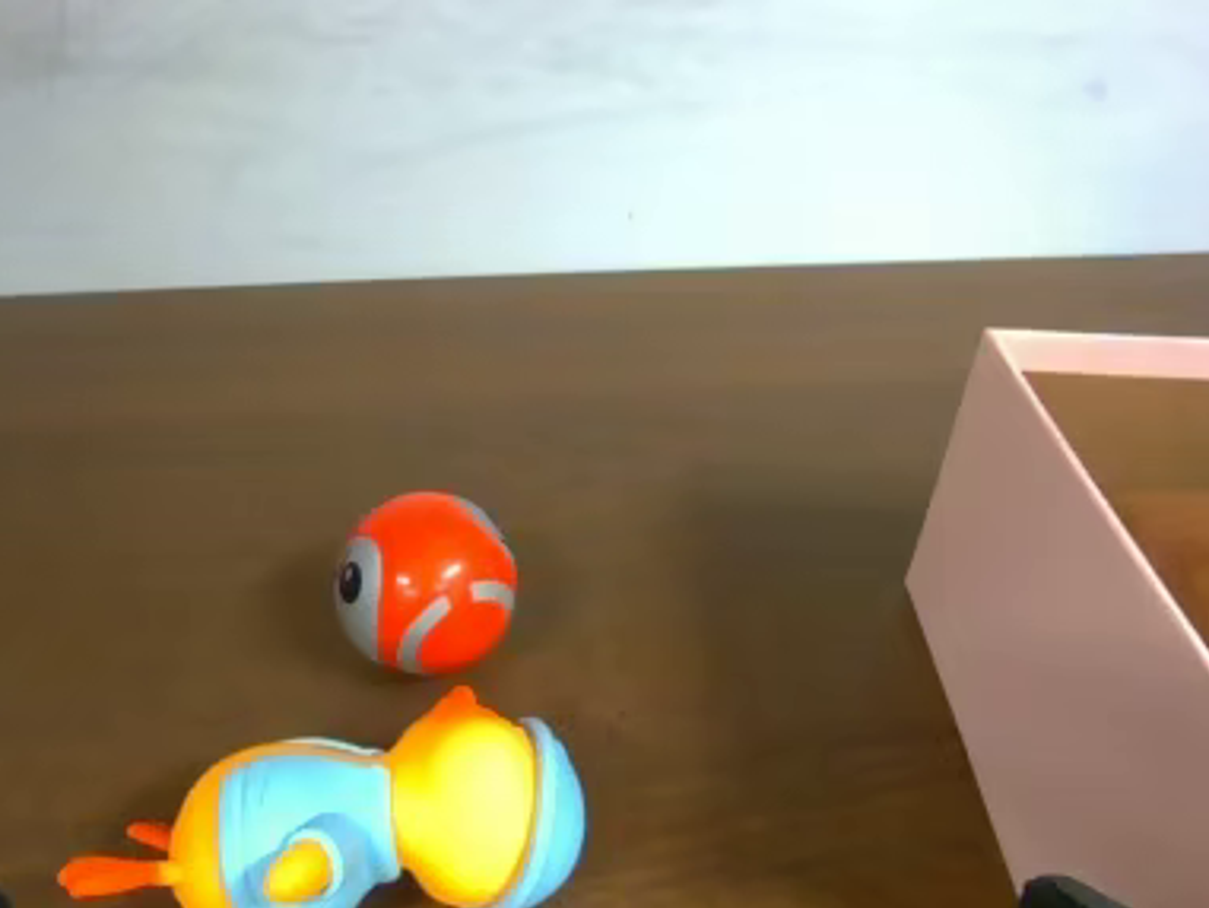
In reality, the red ball near (429, 566) is fifty-five millimetres wide.
